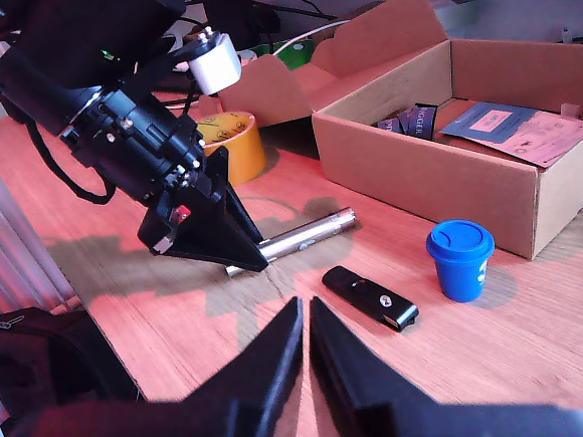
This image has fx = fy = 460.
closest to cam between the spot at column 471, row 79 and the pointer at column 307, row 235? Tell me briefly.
The nearer one is the pointer at column 307, row 235.
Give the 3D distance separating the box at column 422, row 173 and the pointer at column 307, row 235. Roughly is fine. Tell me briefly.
Roughly 98mm in a straight line.
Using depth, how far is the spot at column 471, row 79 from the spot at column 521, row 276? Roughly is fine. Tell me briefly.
Looks like 276mm.
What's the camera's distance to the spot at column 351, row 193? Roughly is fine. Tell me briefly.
The spot at column 351, row 193 sits about 410mm away.
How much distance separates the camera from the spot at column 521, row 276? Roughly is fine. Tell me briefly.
About 288mm.
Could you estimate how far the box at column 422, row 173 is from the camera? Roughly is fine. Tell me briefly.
It's 328mm away.
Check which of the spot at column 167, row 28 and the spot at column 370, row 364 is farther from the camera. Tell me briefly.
The spot at column 167, row 28 is farther.
